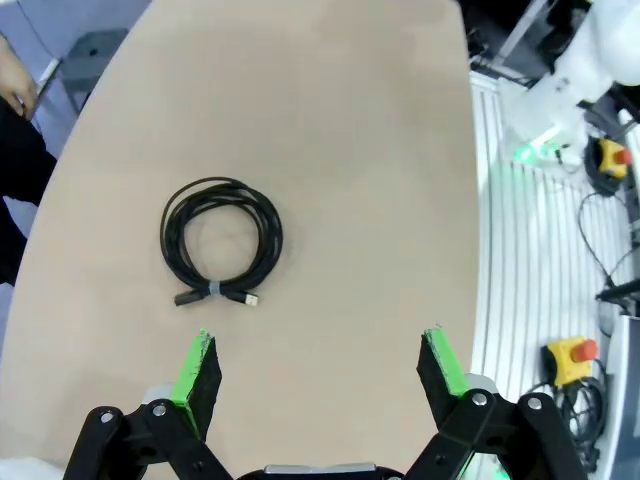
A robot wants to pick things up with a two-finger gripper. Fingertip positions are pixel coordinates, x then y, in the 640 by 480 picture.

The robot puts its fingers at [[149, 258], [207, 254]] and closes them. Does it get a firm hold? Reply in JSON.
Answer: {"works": true}

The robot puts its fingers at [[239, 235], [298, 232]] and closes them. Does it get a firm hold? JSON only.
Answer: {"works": true}

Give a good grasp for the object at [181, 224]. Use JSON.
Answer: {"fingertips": [[244, 226], [282, 208]]}

